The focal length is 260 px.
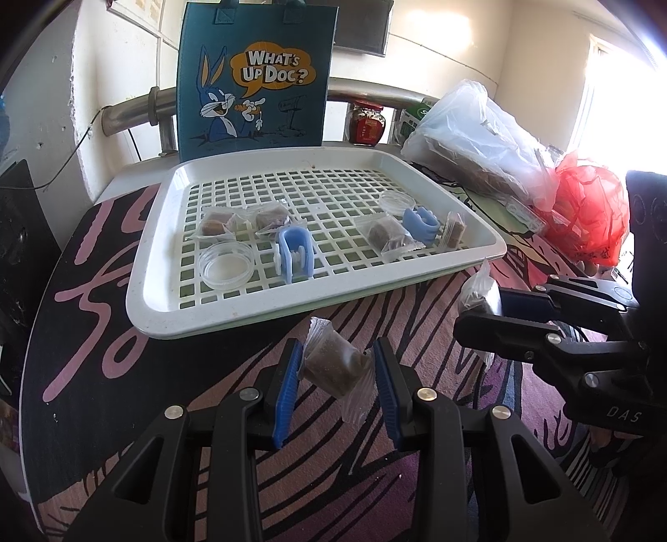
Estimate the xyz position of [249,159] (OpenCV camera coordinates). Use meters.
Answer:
(-0.109, -0.151, 0.286)

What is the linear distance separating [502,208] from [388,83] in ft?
5.222

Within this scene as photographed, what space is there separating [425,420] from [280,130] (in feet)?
1.484

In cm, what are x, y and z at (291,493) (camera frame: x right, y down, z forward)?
(-2.1, 10.3, 9.0)

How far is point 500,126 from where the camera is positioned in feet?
1.083

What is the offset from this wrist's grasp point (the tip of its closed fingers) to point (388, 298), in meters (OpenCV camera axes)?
(0.040, -0.021, 0.059)

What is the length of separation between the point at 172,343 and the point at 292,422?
0.090m

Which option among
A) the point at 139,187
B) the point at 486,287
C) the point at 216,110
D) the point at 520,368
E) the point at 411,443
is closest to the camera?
the point at 411,443

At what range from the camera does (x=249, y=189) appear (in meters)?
0.263

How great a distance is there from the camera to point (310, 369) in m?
0.110

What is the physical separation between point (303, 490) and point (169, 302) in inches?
5.43

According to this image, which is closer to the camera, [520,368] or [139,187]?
[520,368]

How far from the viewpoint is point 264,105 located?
0.343 m

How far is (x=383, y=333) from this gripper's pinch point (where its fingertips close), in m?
0.049

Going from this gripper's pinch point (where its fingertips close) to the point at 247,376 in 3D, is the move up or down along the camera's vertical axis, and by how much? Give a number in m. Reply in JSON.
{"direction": "down", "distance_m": 0.020}

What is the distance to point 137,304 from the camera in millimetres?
111

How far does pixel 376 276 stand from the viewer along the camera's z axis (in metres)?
0.148

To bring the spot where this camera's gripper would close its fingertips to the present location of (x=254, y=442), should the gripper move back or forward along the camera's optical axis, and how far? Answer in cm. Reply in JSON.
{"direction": "back", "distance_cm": 6.5}

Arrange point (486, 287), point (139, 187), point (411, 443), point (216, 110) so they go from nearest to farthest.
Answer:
point (411, 443), point (486, 287), point (139, 187), point (216, 110)

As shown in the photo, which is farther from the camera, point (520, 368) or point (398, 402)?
point (520, 368)

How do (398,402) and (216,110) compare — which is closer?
(398,402)

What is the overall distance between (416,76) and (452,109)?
1.588 metres

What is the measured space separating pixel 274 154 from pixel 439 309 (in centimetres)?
26.7

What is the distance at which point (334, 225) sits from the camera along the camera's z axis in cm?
23.0

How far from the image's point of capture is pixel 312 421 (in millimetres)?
120

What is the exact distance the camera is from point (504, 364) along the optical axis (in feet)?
0.511

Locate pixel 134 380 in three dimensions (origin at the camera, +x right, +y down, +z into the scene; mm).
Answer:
(-123, 61, 111)
